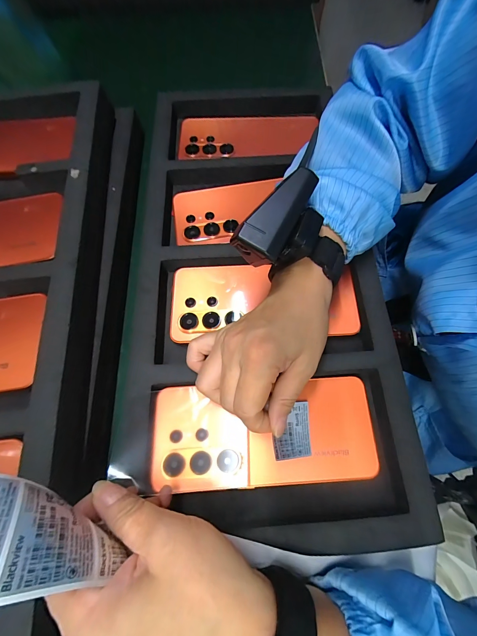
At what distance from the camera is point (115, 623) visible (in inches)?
4.55

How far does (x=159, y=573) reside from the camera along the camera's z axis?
127mm

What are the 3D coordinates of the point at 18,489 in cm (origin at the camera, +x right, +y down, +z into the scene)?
(-9.3, 7.5, 12.7)

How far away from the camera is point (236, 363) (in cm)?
18.3

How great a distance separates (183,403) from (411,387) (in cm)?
26.9

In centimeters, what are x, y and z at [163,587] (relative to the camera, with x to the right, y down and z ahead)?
(-3.2, 12.2, 12.4)

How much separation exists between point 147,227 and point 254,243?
17.0 cm

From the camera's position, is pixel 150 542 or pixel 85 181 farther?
pixel 85 181

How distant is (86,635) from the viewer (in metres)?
0.115

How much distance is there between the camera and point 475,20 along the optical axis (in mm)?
168

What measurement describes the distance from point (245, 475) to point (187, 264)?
193mm

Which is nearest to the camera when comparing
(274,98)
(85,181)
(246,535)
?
(246,535)

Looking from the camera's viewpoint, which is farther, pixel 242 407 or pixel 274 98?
pixel 274 98

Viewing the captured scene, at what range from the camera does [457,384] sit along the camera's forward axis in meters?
0.191

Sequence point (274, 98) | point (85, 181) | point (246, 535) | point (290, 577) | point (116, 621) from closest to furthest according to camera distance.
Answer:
point (116, 621) → point (290, 577) → point (246, 535) → point (85, 181) → point (274, 98)

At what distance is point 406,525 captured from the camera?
0.169m

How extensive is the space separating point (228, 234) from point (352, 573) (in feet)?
0.940

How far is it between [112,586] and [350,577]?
0.130 meters

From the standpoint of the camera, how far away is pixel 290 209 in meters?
0.187

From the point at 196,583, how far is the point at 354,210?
0.246m

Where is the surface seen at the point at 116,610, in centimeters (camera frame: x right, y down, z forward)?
(-5.1, 12.5, 11.9)

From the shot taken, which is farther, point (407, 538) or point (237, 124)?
point (237, 124)

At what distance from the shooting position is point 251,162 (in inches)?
12.38
